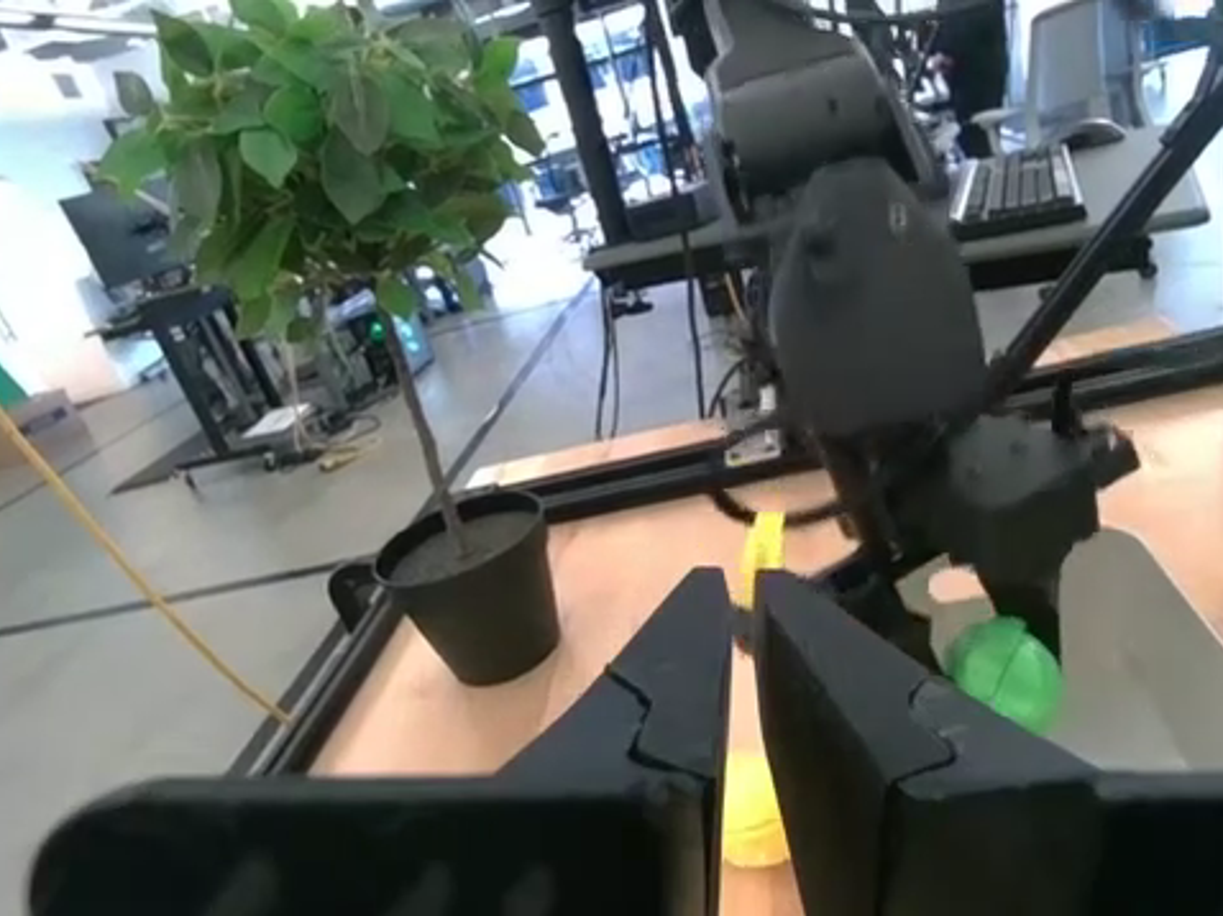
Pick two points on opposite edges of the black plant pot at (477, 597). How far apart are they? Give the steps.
Real span ≈ 10.0 cm
Opposite edges: (422, 634), (545, 538)
Span in the image = √((545 - 422)² + (634 - 538)²) = 156 px
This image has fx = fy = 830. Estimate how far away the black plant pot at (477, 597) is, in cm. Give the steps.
Depth = focal length · real span / span in the image = 830 · 10.0 / 156 = 53.2 cm
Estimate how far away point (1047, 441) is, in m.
0.286
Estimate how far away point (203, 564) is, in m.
3.381
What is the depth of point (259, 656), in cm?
256.0
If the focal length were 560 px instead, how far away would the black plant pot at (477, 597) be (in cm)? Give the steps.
Depth = focal length · real span / span in the image = 560 · 10.0 / 156 = 35.9 cm
